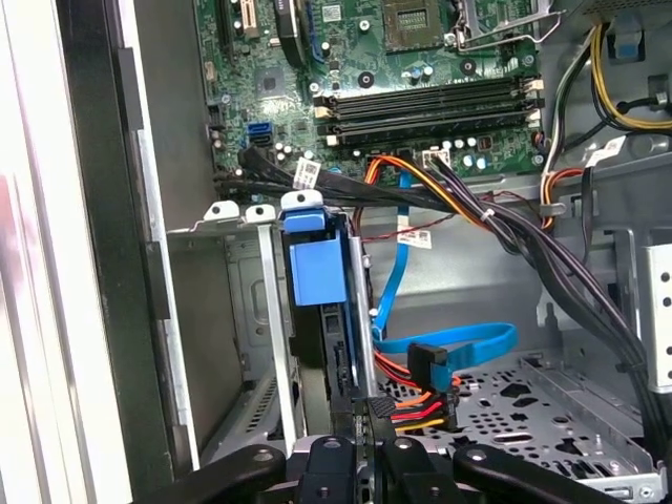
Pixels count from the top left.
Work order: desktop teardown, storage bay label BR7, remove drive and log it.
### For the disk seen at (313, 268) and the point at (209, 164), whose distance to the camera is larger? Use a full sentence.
Given the disk seen at (313, 268) and the point at (209, 164), the farther one from the lens is the point at (209, 164).

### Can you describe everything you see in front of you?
I'm looking into an open metal computer case with a green circuit board at the top and black memory slots on it. Bundles of black, yellow, orange and red wires run across the case, along with a flat blue cable. A black drive holder with a blue tab stands upright in front of my gripper.

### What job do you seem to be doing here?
Working on a desktop computer's drive

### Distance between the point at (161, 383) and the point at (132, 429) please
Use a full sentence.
The 3D distance between the point at (161, 383) and the point at (132, 429) comes to 2.2 centimetres.

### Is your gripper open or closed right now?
My gripper looks closed, or nearly so, with its jaws close together.

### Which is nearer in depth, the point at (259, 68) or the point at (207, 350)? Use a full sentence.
The nearer to the camera, of the point at (259, 68) and the point at (207, 350), is the point at (207, 350).

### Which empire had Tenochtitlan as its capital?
The Aztec Empire

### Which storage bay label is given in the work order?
The storage bay label is BR7.

